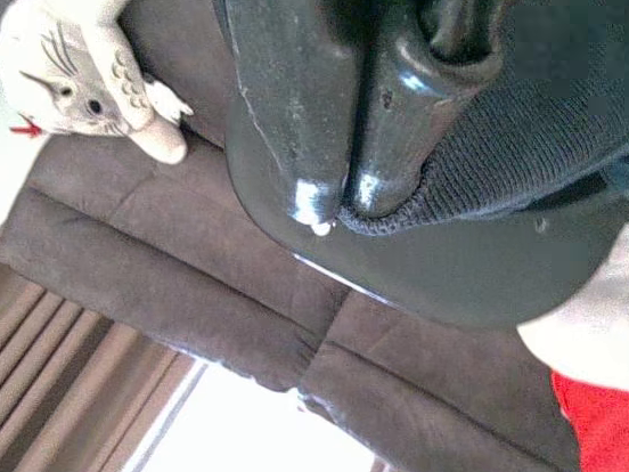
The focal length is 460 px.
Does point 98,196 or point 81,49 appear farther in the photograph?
point 98,196

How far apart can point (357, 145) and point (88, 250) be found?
32.08 inches

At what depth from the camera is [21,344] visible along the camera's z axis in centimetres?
93.9

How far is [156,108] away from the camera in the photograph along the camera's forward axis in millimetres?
665

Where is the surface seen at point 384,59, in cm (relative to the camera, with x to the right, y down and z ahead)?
(0.9, -2.2, 5.7)

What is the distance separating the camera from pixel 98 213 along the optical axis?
783mm

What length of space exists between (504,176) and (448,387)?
33.51 inches

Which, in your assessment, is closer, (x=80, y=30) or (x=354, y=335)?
(x=80, y=30)

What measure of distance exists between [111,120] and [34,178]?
0.236 m

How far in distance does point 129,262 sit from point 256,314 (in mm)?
239

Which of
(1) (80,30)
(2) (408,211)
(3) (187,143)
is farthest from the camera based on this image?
(3) (187,143)

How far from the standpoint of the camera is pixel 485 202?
95 millimetres

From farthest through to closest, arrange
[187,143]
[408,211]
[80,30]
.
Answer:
[187,143]
[80,30]
[408,211]

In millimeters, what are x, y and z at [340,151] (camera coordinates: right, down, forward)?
(4, -12, 68)

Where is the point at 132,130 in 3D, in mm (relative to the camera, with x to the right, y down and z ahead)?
(-259, -151, 669)

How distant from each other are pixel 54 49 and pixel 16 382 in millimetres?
683

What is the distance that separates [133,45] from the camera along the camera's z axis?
635mm

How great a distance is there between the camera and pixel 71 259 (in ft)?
2.614

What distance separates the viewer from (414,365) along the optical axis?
2.831 feet

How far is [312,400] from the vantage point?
84.0 centimetres

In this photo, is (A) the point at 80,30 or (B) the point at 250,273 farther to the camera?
(B) the point at 250,273

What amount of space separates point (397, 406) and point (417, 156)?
33.07 inches

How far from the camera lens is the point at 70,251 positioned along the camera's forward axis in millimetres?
790
